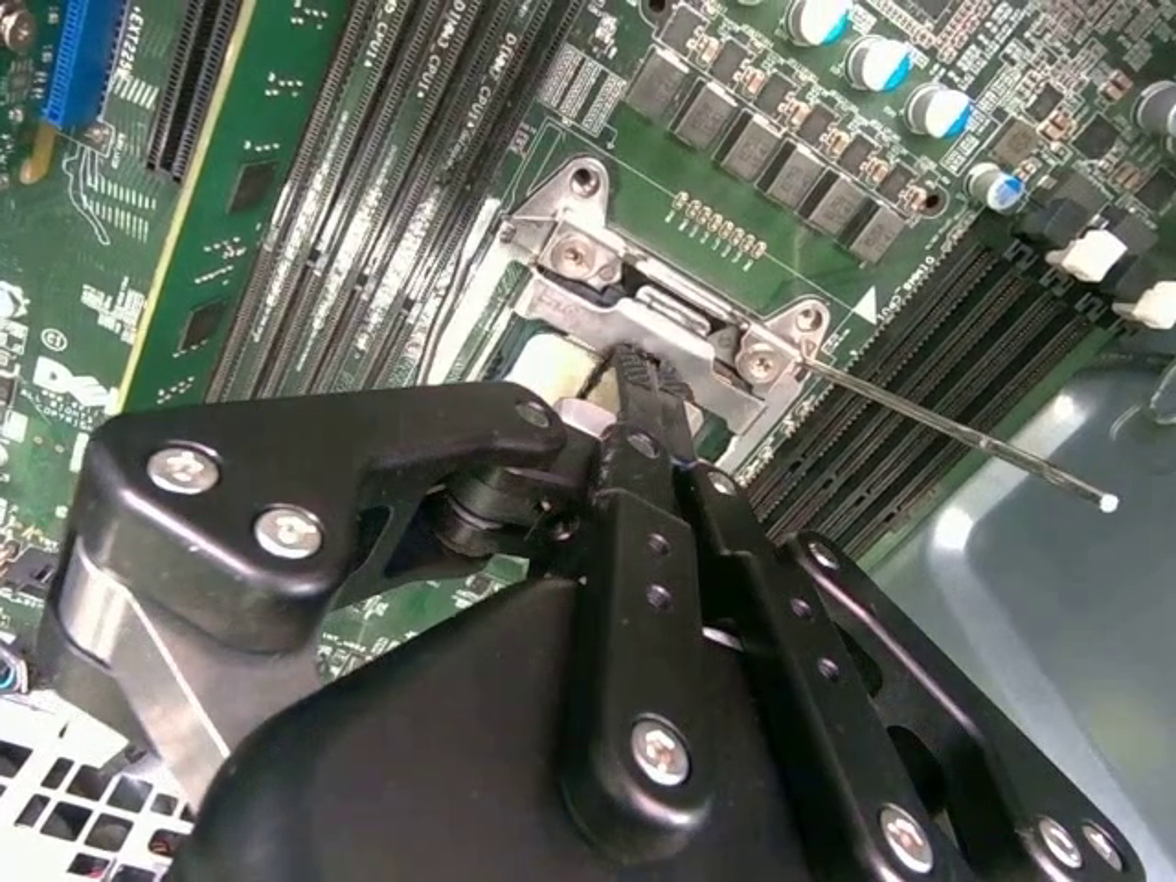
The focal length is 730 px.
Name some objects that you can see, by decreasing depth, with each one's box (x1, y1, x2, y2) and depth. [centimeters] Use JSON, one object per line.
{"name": "white perforated metal panel", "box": [0, 693, 191, 882], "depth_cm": 23.5}
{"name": "black memory slot", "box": [208, 0, 377, 401], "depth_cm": 15.8}
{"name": "white plastic connector", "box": [507, 334, 601, 406], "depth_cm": 15.3}
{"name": "black memory slot", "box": [360, 0, 586, 388], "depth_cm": 14.4}
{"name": "white plastic connector", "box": [1114, 281, 1176, 331], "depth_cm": 13.7}
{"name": "blue and white capacitor", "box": [967, 164, 1025, 213], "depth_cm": 13.5}
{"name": "white plastic connector", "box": [1047, 230, 1128, 283], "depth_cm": 13.2}
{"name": "black memory slot", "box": [298, 2, 516, 391], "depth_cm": 13.0}
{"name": "blue and white capacitor", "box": [906, 83, 974, 140], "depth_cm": 12.7}
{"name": "black memory slot", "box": [257, 0, 474, 397], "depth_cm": 12.5}
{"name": "blue plastic slot", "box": [42, 0, 125, 129], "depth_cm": 12.4}
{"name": "blue and white capacitor", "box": [845, 35, 913, 94], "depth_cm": 12.3}
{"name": "black memory slot", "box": [147, 0, 243, 182], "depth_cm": 11.8}
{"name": "green motherboard", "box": [0, 0, 1176, 632], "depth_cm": 11.2}

